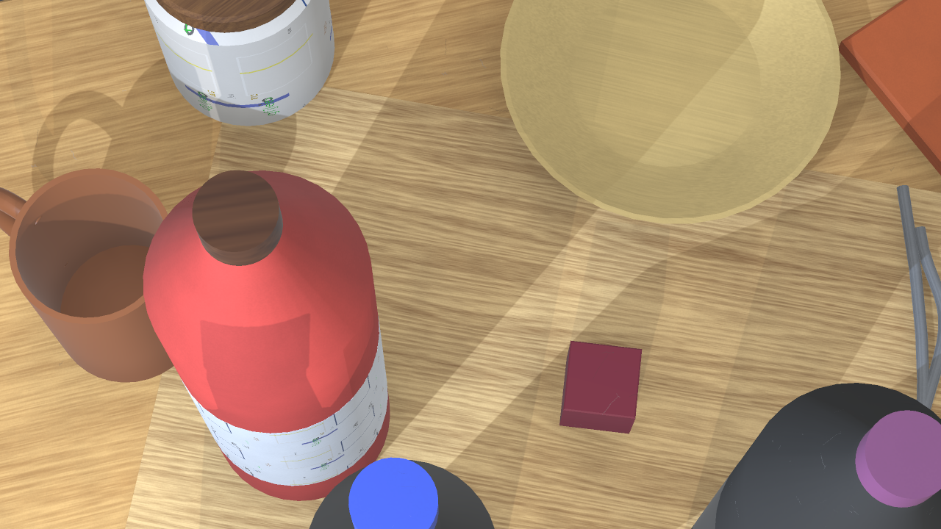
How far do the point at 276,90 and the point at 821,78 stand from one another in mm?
283

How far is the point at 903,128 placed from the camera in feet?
3.268

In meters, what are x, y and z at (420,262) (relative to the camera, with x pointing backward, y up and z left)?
(-0.975, 0.001, 0.026)

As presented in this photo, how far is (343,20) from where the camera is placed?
1.016m

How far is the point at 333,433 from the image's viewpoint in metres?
0.821

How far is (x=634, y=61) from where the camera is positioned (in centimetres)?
100.6

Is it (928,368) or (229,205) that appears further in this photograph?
(928,368)

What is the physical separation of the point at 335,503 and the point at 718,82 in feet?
1.238

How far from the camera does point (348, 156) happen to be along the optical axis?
99.2 cm

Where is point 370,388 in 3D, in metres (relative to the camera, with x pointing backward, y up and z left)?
(-0.821, -0.054, 0.043)

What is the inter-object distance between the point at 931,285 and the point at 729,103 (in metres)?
0.141

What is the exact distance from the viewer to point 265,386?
2.345 ft

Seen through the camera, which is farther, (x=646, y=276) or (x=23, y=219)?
(x=646, y=276)

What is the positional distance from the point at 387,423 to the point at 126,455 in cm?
13.2

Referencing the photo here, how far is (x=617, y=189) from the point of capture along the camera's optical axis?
971 millimetres

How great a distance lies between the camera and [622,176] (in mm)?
980

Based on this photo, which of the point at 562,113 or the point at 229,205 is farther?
the point at 562,113

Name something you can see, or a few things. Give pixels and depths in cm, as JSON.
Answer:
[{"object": "bottle", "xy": [273, 328], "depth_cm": 69.4}, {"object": "block", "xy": [600, 387], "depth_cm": 92.0}]
